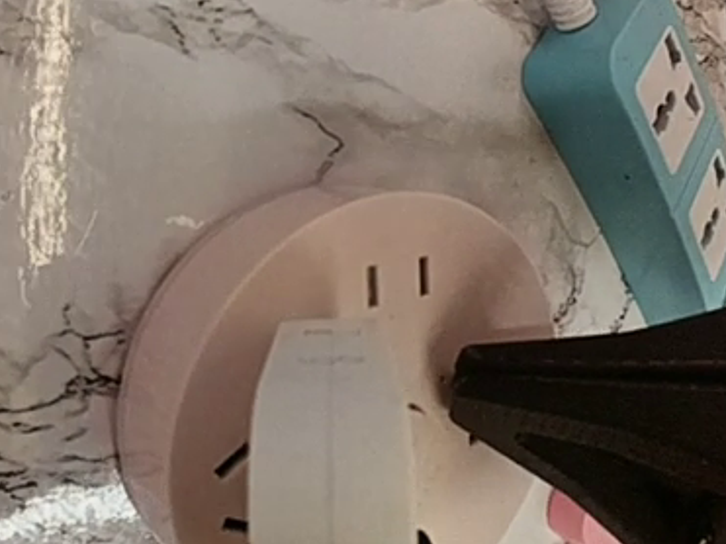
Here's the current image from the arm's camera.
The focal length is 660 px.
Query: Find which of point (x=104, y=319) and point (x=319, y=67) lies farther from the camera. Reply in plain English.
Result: Point (x=319, y=67).
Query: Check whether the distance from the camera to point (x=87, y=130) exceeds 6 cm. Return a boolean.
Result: true
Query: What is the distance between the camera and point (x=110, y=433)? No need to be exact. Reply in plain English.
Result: 13 cm, roughly.
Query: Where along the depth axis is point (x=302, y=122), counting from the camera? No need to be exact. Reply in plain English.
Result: It's roughly 14 cm from the lens.
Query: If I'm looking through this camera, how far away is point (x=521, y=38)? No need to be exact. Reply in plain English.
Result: I'd estimate 18 cm.
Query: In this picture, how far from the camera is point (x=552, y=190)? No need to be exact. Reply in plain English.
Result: 20 cm, roughly.
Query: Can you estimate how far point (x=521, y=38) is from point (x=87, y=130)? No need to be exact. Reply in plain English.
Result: Roughly 13 cm.
